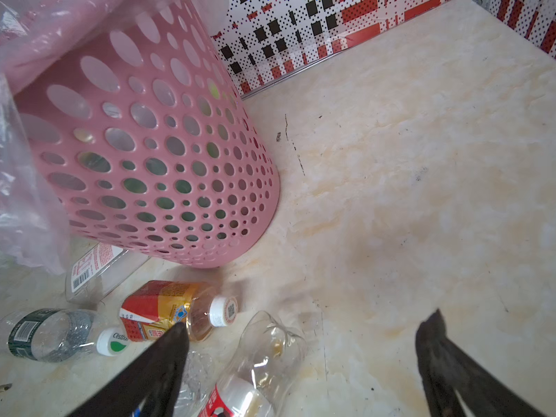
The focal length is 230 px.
<question>Calculate the distance from the white cap seen at [225, 304] to the pink bin seen at [153, 158].
A. 2.1 inches
B. 3.0 inches
C. 4.4 inches
D. 6.4 inches</question>
<answer>D. 6.4 inches</answer>
<question>Would the white cap seen at [225, 304] make it through a 0.7 inches-wide passage?
A. Yes
B. No</question>
<answer>B. No</answer>
<question>Work out how far the pink bin seen at [153, 158] is from the camera's viewpoint.
A. 6.8 inches
B. 3.3 inches
C. 2.3 inches
D. 4.7 inches</question>
<answer>A. 6.8 inches</answer>
